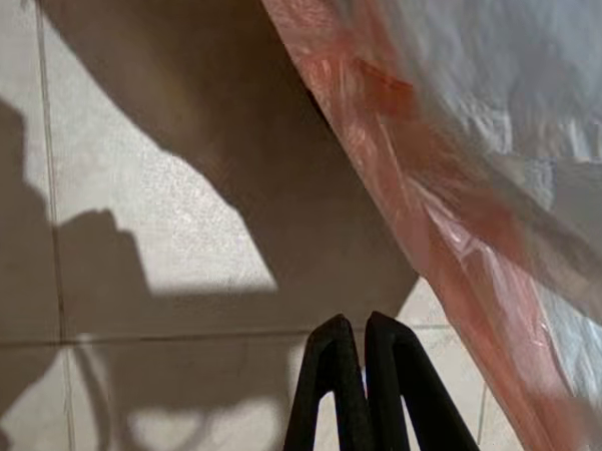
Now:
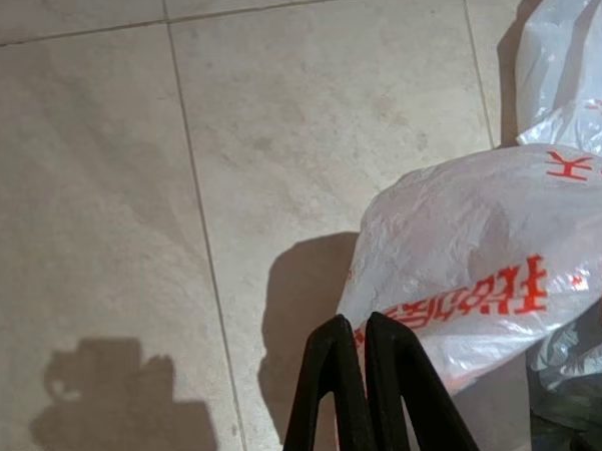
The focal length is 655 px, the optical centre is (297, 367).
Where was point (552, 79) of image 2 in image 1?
out of view
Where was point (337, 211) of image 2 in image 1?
out of view
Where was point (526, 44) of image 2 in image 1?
out of view
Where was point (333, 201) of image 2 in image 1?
out of view
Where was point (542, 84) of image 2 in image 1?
out of view
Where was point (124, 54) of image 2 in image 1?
out of view
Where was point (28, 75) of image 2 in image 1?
out of view
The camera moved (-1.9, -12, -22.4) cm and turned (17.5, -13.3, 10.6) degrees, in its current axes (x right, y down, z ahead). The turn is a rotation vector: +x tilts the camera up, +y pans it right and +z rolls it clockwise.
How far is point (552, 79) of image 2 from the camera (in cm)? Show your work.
Same point in image 1: out of view, so can't triangulate
Estimated depth ~ 60.7 cm
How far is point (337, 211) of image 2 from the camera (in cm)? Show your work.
Same point in image 1: out of view, so can't triangulate
Estimated depth ~ 65.6 cm
